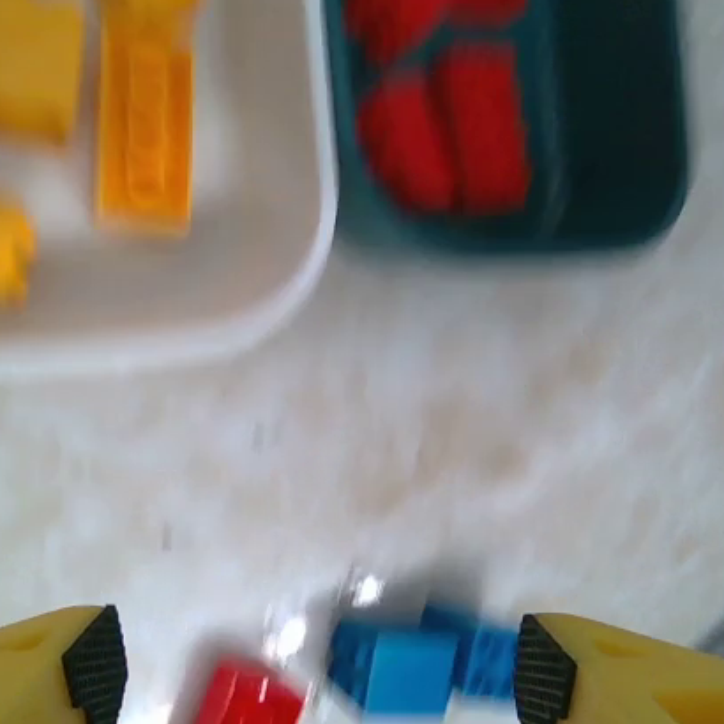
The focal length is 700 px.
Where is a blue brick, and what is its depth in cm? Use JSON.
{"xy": [391, 668], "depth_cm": 26.8}
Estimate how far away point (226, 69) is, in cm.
26.3
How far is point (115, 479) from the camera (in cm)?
25.8
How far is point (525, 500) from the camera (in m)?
0.334
